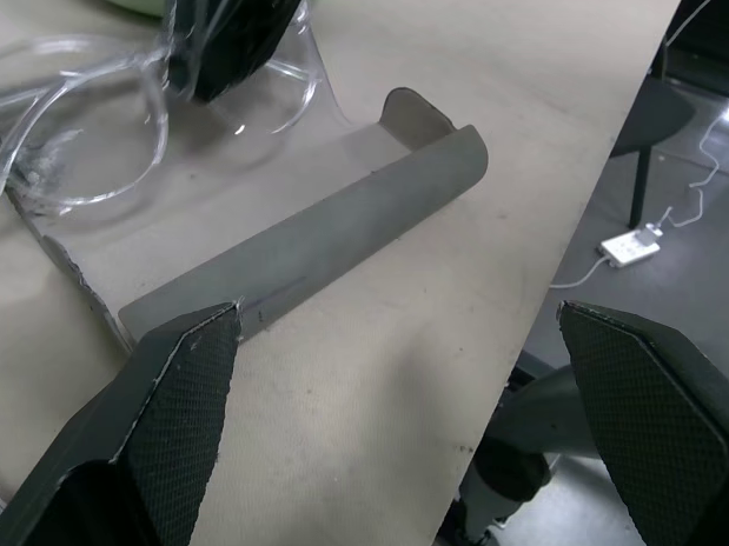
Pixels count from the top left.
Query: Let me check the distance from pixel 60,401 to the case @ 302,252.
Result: Best guess: 0.079m.
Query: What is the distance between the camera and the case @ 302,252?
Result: It's about 0.136m away.
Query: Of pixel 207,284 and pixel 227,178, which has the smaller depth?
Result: Pixel 207,284 is nearer the lens.
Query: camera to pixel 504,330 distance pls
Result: 0.166m from the camera.
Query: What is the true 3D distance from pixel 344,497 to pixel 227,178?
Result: The distance is about 0.135m.
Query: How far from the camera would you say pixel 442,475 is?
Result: I'd estimate 0.128m.
